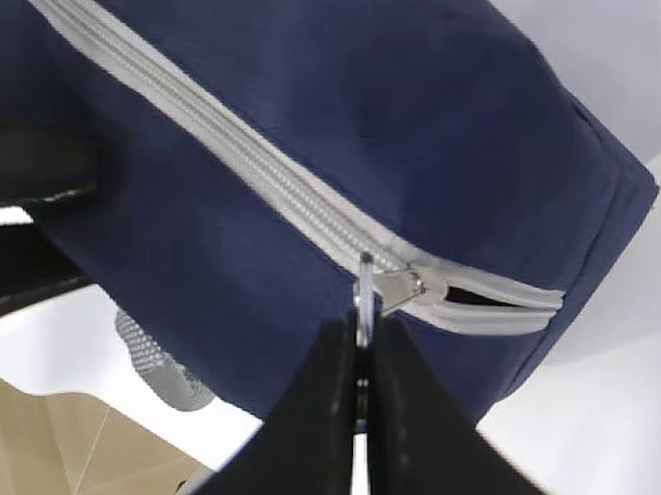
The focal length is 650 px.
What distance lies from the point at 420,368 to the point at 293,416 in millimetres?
22

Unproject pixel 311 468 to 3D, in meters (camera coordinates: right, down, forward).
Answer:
(-0.002, 0.024, 0.074)

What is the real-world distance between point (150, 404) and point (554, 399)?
25.3 centimetres

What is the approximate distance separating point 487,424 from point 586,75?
200 millimetres

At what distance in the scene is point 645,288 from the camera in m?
0.337

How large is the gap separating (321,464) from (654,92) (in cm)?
33.2

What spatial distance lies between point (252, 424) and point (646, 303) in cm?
24.0

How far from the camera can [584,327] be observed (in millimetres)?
347

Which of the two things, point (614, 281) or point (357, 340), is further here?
point (614, 281)

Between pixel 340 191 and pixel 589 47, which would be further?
pixel 589 47

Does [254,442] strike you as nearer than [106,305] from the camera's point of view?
Yes

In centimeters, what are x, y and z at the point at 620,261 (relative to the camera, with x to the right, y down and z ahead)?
(15.3, 0.7, 34.1)

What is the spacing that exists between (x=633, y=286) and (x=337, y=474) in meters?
0.309

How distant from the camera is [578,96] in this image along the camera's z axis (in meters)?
0.352

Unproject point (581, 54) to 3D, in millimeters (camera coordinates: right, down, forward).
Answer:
(138, -106, 352)

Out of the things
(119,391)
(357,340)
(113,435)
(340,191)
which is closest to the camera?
(357,340)

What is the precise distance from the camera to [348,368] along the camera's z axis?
0.321 feet

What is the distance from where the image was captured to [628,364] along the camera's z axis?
33.9 cm

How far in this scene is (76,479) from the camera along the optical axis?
143.4 cm

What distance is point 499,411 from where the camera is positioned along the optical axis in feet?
1.185

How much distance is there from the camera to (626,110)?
0.343 meters

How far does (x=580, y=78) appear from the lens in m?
0.352

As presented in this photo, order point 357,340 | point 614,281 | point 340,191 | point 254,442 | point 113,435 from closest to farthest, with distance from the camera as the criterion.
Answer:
point 254,442 → point 357,340 → point 340,191 → point 614,281 → point 113,435
